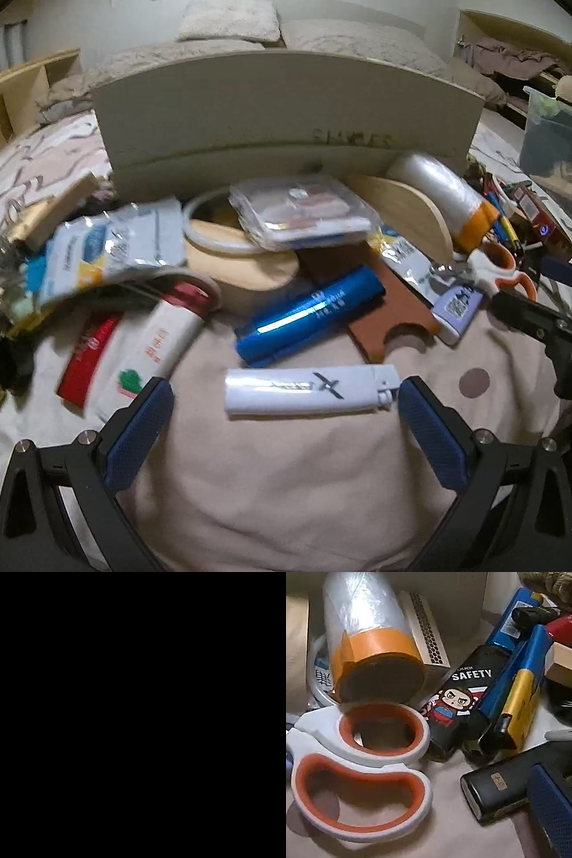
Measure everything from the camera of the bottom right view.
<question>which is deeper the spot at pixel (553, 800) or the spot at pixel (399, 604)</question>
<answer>The spot at pixel (399, 604) is the farther one.</answer>
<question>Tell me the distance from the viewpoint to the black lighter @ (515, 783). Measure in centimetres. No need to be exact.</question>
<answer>Estimated at 12 cm.</answer>
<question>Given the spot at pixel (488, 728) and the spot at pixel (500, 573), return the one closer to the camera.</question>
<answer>The spot at pixel (488, 728) is closer.</answer>
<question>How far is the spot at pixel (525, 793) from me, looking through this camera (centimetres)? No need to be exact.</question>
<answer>12 cm from the camera.</answer>
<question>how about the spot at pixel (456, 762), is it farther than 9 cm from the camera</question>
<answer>Yes.</answer>
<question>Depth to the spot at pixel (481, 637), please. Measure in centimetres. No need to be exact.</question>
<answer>About 19 cm from the camera.</answer>
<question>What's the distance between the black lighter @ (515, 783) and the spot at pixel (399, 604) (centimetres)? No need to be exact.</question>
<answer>Close to 10 cm.</answer>
